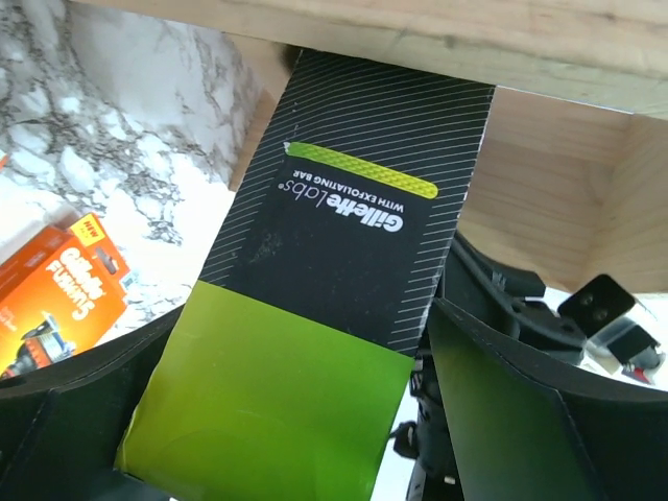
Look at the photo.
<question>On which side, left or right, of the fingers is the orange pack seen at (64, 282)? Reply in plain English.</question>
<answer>Hmm, left.</answer>
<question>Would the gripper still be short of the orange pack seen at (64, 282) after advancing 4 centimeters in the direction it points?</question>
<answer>Yes</answer>
